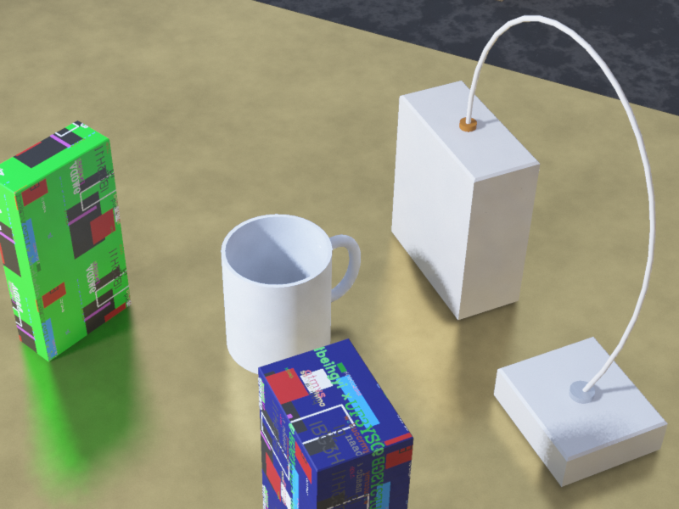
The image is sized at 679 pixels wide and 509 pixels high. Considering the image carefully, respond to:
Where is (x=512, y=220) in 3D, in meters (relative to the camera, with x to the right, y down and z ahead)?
(0.141, -0.028, 1.006)

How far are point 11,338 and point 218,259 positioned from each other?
0.642ft

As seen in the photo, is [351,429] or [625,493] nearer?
[351,429]

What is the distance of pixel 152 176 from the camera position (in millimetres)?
1202

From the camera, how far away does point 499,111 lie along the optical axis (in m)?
1.296

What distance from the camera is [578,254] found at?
1127mm

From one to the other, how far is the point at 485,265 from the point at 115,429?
32.9 cm

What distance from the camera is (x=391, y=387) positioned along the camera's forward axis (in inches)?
39.40

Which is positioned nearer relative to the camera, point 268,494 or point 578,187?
point 268,494

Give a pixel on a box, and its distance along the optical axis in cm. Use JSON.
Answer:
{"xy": [62, 239], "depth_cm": 96.0}

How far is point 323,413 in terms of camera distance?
0.751 meters

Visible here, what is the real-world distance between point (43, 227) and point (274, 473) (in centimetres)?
27.4

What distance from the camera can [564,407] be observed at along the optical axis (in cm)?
94.3

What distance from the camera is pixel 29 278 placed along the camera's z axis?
95.6cm

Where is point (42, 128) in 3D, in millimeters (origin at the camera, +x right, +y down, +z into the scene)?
(-303, -129, 1259)

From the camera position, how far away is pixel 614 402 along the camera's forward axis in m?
0.947

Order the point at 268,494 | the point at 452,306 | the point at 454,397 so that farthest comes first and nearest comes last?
the point at 452,306 → the point at 454,397 → the point at 268,494

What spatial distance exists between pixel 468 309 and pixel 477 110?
169 mm
